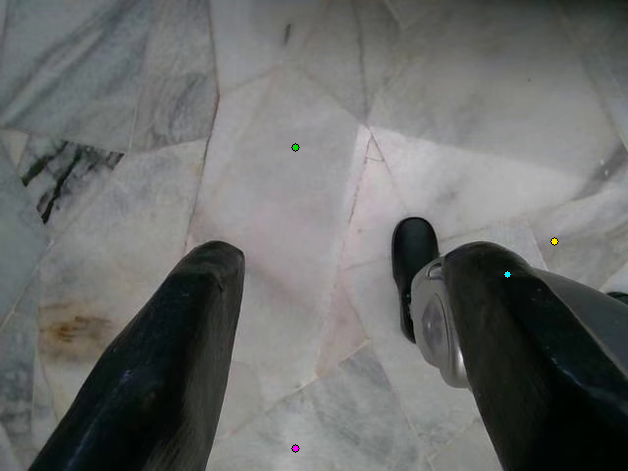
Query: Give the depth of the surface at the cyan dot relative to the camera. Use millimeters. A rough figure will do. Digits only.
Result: 77
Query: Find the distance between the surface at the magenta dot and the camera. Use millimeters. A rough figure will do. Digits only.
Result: 674
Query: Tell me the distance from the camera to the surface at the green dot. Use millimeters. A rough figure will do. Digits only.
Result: 647
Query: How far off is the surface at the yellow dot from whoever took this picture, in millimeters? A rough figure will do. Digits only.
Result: 601
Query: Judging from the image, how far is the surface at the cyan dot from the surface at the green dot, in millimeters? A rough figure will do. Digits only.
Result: 594
